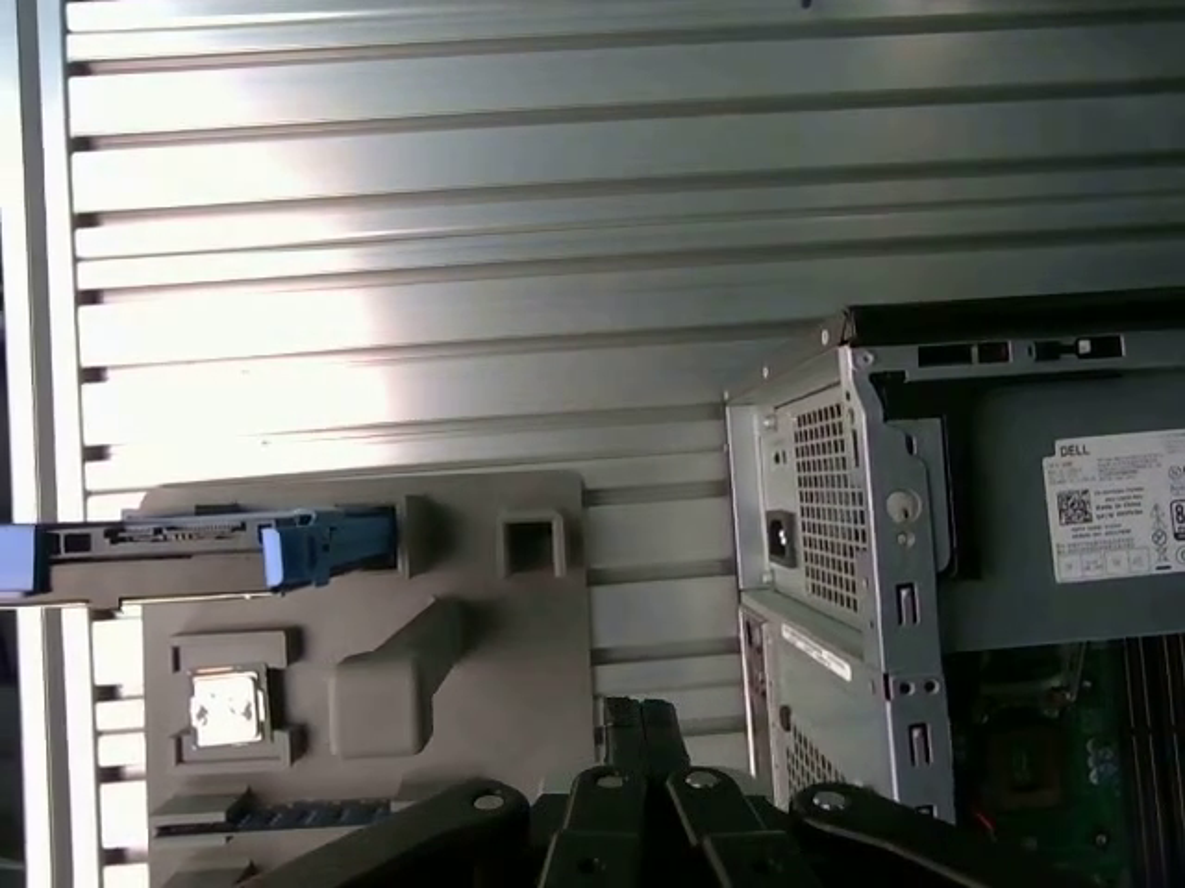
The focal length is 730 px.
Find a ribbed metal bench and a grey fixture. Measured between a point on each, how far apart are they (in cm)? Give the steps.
Ribbed metal bench: at (554, 187), depth ~ 37.8 cm
Grey fixture: at (463, 609), depth ~ 36.0 cm
Difference across the image ~ 21.9 cm
Depth difference = 37.8 - 36.0 = 1.8 cm
Straight-line distance = sqrt(difference across the image**2 + depth difference**2) = sqrt(21.9**2 + 1.8**2) = 22.0 cm
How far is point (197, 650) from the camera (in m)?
0.346
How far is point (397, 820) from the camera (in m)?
0.100
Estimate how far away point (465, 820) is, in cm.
10.0
